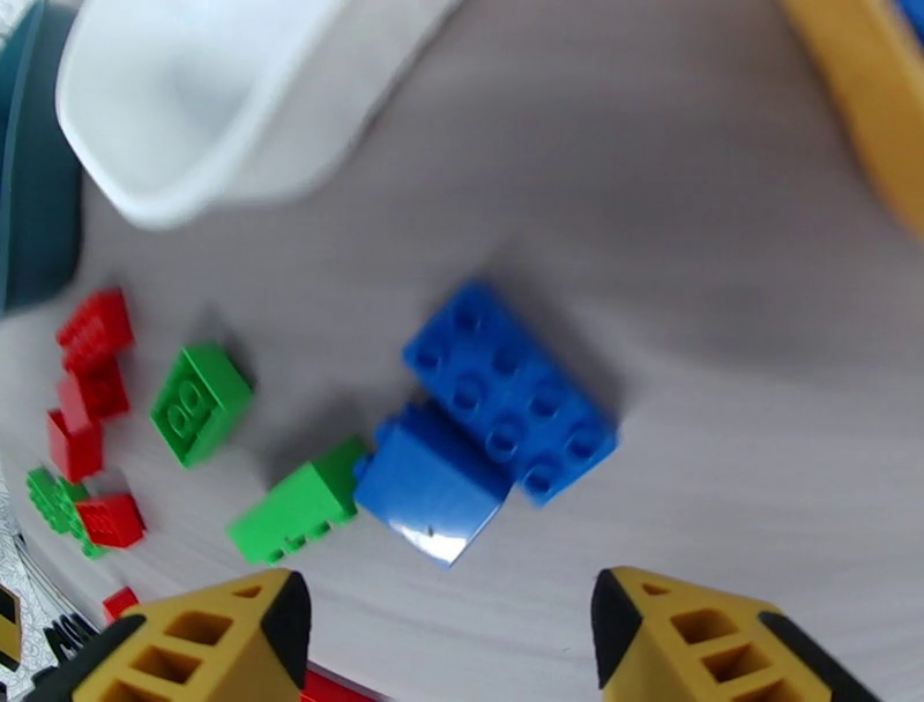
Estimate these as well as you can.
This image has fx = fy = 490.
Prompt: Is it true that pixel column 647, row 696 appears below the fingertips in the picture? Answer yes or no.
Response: Yes.

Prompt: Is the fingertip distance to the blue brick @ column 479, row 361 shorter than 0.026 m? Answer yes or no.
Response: No.

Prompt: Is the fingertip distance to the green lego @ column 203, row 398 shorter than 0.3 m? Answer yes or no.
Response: Yes.

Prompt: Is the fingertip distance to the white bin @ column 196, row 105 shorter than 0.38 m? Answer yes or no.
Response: Yes.

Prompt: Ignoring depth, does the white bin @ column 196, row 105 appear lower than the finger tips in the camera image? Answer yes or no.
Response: No.

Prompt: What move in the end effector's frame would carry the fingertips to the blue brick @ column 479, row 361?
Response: Right: 0.003 m, up: 0.021 m, forward: 0.062 m.

